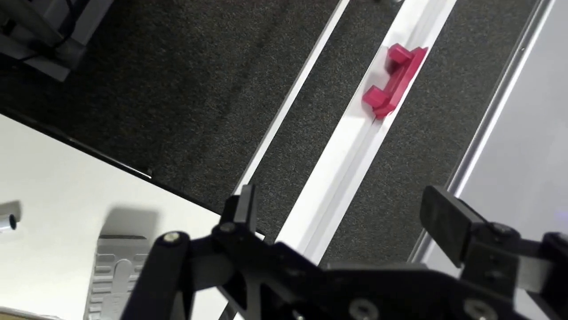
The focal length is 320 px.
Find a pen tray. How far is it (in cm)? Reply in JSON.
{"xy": [335, 178], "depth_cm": 56.0}
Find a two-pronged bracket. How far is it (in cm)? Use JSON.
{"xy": [402, 83], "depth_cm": 56.7}
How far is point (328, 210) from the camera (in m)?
0.566
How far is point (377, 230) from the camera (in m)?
1.476
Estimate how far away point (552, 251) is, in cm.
11.2
